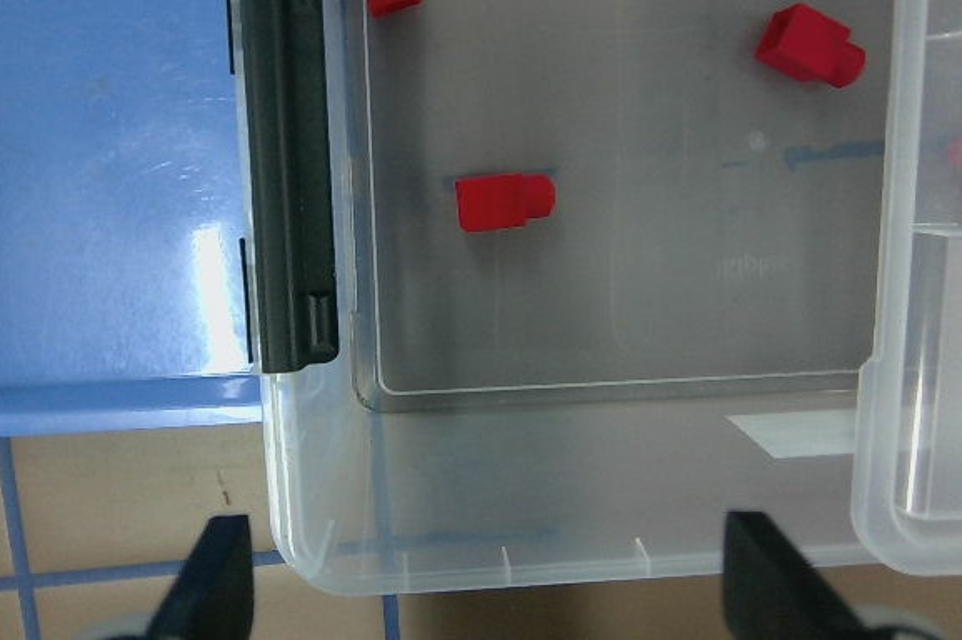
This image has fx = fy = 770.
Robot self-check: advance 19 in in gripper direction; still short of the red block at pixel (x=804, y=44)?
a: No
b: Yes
a

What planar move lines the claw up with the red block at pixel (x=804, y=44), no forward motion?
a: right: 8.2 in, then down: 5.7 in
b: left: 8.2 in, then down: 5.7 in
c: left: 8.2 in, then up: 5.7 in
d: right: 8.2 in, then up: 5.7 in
d

